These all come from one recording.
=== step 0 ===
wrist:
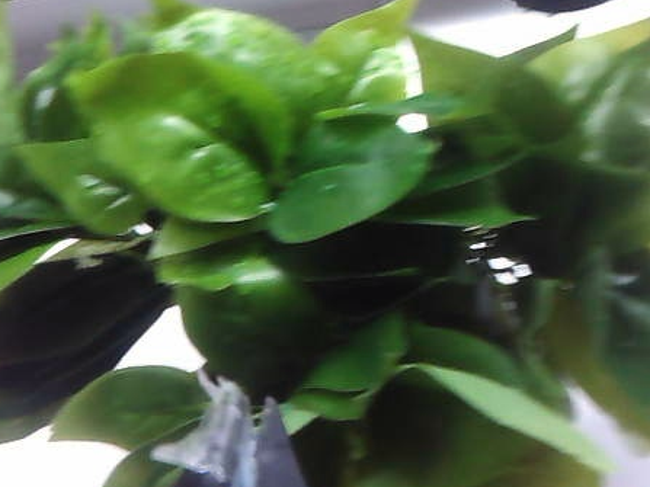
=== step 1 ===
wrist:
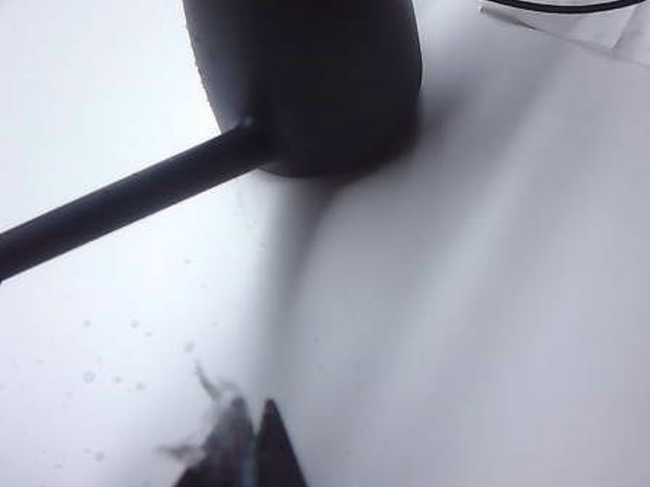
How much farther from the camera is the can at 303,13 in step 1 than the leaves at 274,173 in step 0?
10.9 cm
